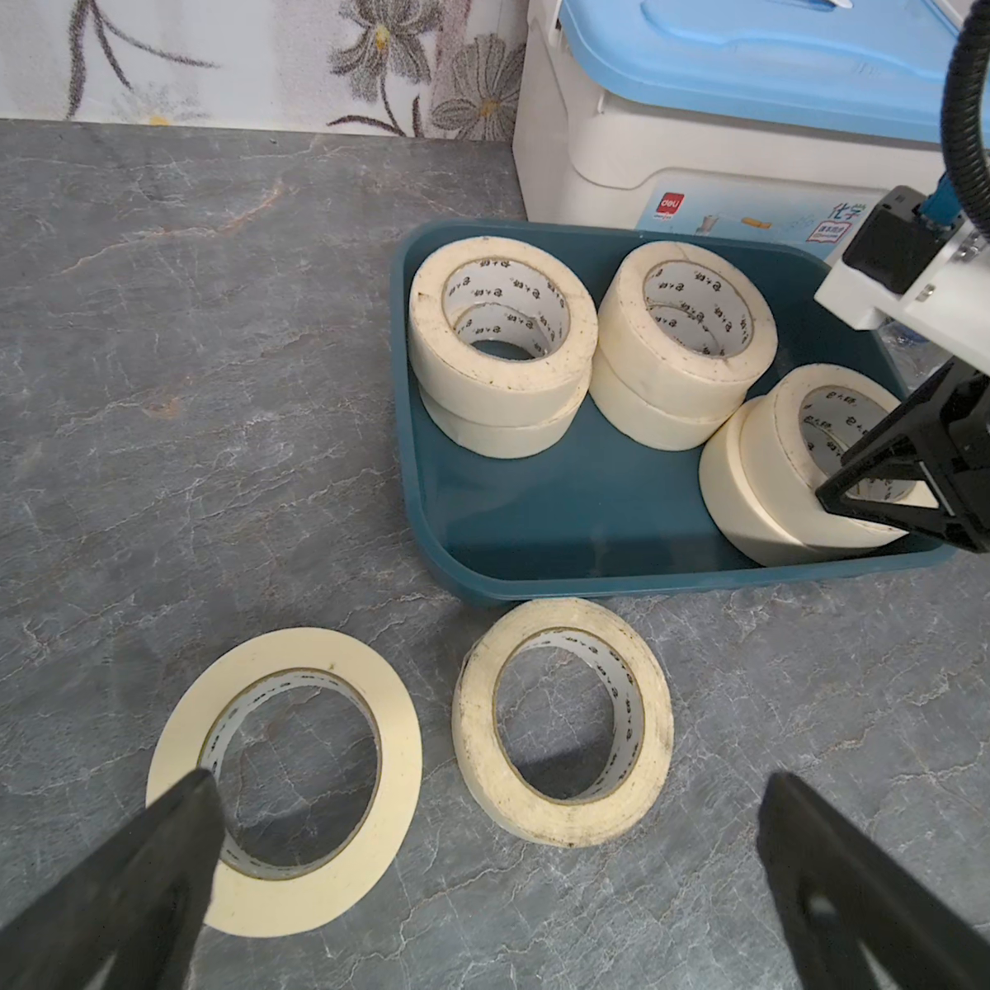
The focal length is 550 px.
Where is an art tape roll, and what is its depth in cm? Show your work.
Position in the image: (567, 624)
Edges: (452, 722), (672, 722)
Size in pixels = 672 - 452 = 220 px
Physical size: about 11.4 cm
Distance = focal length * physical size / size in pixels = 550 * 11.4 / 220 = 28.5 cm
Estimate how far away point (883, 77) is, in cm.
35.0
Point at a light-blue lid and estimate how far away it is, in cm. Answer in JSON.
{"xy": [809, 63], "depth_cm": 33.6}
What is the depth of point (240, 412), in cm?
35.9
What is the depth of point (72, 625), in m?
0.286
